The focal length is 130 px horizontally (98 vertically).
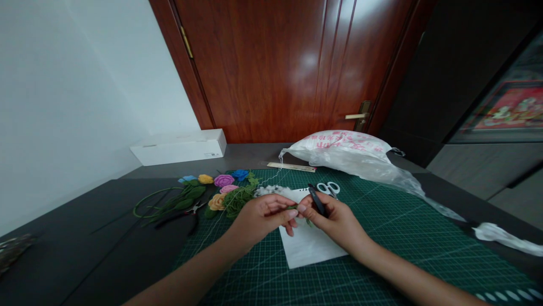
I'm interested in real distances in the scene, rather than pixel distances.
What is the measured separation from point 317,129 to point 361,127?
26.8cm

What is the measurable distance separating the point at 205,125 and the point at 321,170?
0.744 meters

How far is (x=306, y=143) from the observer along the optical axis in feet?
1.602

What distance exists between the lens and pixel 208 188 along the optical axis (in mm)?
468

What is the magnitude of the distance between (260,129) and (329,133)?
1.505 ft

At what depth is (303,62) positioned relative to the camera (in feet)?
2.033

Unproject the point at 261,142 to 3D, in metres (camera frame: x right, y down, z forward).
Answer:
(-0.068, -0.095, 0.896)

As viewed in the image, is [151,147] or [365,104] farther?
[365,104]

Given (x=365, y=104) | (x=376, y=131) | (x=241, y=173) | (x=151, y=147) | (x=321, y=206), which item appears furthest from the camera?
(x=376, y=131)

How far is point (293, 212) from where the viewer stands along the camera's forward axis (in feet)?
0.754

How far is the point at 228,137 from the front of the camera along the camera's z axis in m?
0.934

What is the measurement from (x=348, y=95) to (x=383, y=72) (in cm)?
19.3

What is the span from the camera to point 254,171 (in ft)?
1.783

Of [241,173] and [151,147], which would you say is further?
[151,147]

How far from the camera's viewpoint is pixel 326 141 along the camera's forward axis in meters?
0.472

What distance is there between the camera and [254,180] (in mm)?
481

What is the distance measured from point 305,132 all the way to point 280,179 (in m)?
0.494

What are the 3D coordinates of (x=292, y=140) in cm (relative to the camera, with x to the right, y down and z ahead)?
(14.2, -11.2, 88.1)

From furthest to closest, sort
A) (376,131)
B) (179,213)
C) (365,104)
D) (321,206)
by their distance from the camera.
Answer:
1. (376,131)
2. (365,104)
3. (179,213)
4. (321,206)

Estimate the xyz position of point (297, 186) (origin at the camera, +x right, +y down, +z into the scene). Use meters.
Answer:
(0.087, 0.146, 0.446)

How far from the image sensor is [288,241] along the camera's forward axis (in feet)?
0.933

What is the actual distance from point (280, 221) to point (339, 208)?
98 millimetres

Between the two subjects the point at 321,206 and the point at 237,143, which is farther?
the point at 237,143
